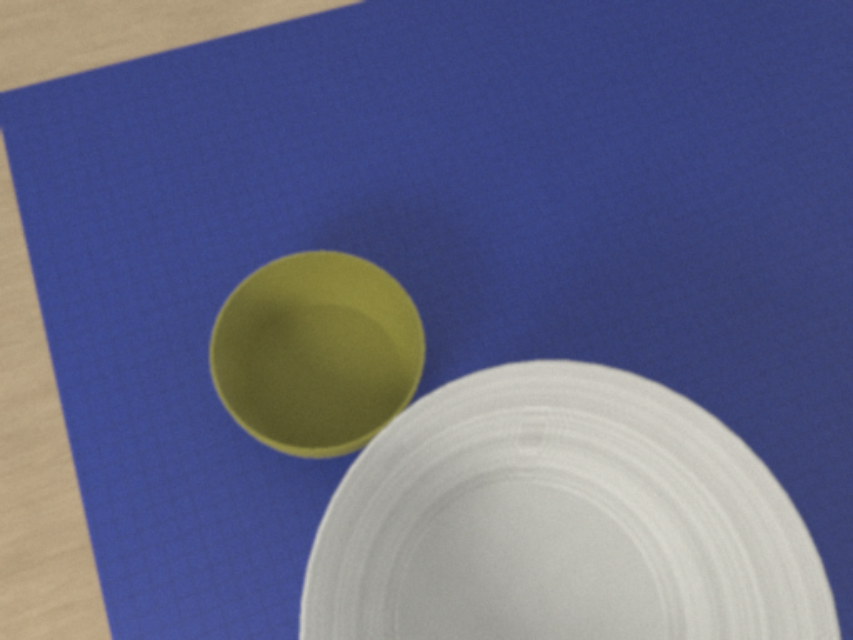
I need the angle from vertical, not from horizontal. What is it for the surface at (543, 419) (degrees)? 25
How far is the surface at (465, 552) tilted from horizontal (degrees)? 0
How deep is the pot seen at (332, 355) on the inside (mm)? 54
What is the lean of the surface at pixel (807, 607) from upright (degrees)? 12
